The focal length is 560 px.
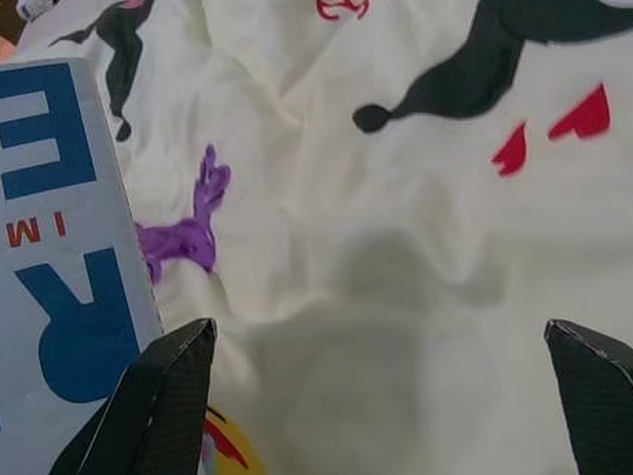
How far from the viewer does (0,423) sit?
0.12 metres

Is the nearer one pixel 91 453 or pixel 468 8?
pixel 91 453

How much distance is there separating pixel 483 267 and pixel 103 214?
4.46 inches

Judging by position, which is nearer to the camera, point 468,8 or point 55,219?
point 55,219

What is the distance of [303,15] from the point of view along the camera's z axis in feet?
1.15

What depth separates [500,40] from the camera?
22.1cm

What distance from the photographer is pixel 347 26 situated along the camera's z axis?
0.32 metres

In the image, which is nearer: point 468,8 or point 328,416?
point 328,416

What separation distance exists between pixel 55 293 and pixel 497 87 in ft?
0.55

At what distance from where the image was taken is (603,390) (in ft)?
0.28

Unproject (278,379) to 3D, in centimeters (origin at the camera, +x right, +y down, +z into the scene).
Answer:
(-1.4, 5.2, 20.4)

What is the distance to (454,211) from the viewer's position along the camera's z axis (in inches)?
7.70

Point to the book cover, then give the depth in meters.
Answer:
[3,284], 0.137 meters

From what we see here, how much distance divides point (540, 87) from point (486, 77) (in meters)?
0.03

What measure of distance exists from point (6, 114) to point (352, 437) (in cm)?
13.7

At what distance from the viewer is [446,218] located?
19.6cm

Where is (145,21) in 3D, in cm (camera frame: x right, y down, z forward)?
(-14.5, -18.2, 48.6)

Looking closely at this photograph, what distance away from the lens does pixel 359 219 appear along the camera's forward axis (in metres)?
0.22
